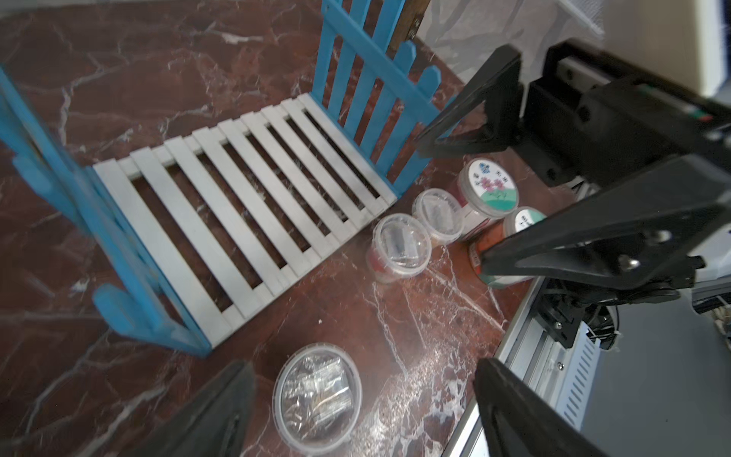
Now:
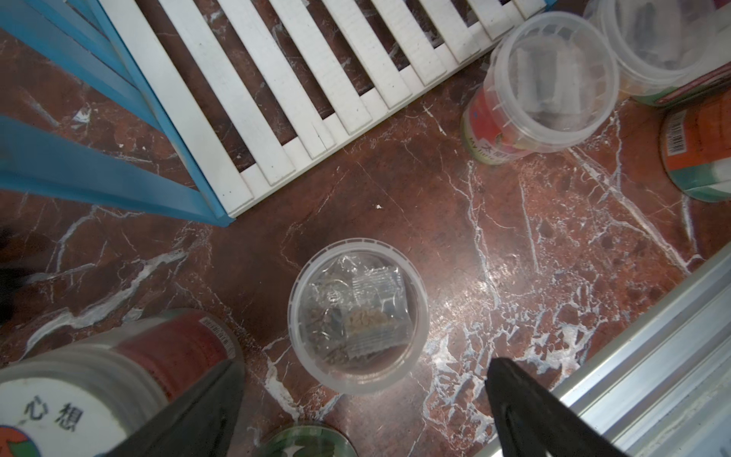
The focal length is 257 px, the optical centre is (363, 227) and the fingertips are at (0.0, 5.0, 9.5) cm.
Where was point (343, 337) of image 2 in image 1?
[309, 415]
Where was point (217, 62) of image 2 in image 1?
[203, 236]
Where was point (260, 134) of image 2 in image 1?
[236, 283]
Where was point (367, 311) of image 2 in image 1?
[323, 393]
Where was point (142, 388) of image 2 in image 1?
out of view
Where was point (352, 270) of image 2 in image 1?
[312, 366]
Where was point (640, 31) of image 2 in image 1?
[436, 217]
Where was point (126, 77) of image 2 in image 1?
[134, 253]
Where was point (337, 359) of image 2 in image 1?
[307, 432]
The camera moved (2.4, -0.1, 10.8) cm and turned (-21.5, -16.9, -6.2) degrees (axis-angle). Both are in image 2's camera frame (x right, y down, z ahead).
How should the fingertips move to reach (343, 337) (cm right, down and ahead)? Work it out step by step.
Match in image 1: (309, 415)
Lens distortion: small, but non-square pixels can throw off triangulation
Depth ≈ 12.5 cm
Right of the camera ≈ -1.0 cm
Down from the camera ≈ 5.0 cm
Offset = (right, down, depth) − fingertips = (-1.0, 5.0, 12.5) − (0.0, 5.0, 9.5) = (-1.0, 0.0, 3.0) cm
Between the fingers? no
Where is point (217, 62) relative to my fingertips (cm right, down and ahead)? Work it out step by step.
Match in image 1: (203, 236)
Lens distortion: small
Without the rotation = (203, 236) rotated by (21.5, 16.9, 6.2) degrees = (293, 128)
Shift in x = 293 − 217 = 76 px
Pixels from centre = 293 − 363 = -70 px
Depth = (focal length × move right − pixels from centre × move ahead) / shift = (257 × 2.4 − (-70) × 10.8) / 76 = (616.8 − (-756)) / 76 = 1372.8 / 76 = 18.1 cm
Right of the camera ≈ -10.4 cm
Down from the camera ≈ -10.9 cm
Offset = (right, down, depth) − fingertips = (-10.4, -10.9, 18.1) − (0.0, 5.0, 9.5) = (-10.4, -15.9, 8.6) cm
Between the fingers? no
